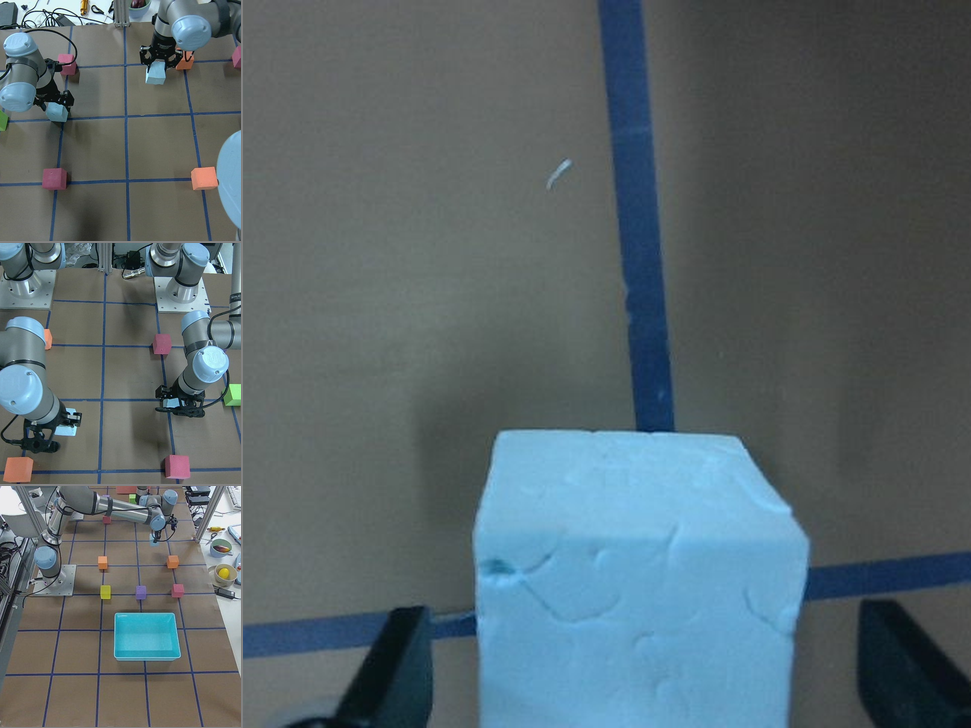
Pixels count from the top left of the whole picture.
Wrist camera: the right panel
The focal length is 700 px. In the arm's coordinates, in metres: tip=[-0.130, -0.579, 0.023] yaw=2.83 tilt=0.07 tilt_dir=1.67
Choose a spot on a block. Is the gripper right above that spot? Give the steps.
Block: pixel (638, 585)
Going straight down, the gripper lands at: (640, 619)
Error right in the image ≈ -0.003 m
Error up in the image ≈ 0.025 m
Image right, in the arm's axes = (cos(yaw), sin(yaw)) = (cos(2.83), sin(2.83)) = (-0.952, 0.307)
Image up, in the arm's axes = (-sin(yaw), cos(yaw)) = (-0.307, -0.952)
Move = error right × image right + error up × image up = -0.003 × (-0.952, 0.307) + 0.025 × (-0.307, -0.952) = (-0.005, -0.025) m
New position = tip + move = (-0.130, -0.579) + (-0.005, -0.025) = (-0.135, -0.604) m
Distance to move = √((-0.005)² + (-0.025)²) = 0.025 m
Lined up (within 0.02 m)? 0.025 ≥ 0.02, so no
